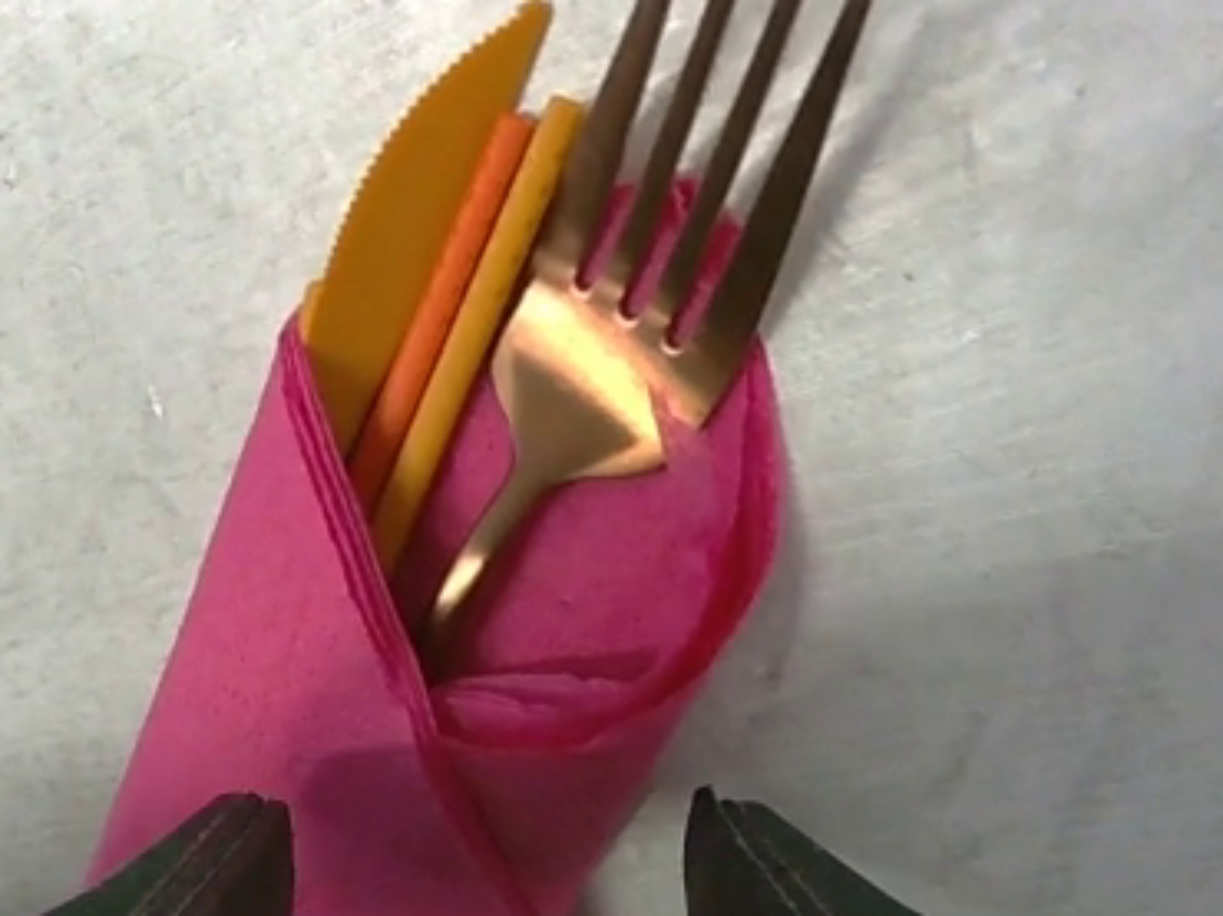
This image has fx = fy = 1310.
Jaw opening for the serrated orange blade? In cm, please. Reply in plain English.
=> 1.1 cm, roughly.
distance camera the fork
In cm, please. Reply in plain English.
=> Maybe 14.3 cm.
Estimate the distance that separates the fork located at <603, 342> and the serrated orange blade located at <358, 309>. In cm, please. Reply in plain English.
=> roughly 2.9 cm
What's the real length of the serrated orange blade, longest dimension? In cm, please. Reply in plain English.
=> My estimate is 4.3 cm.
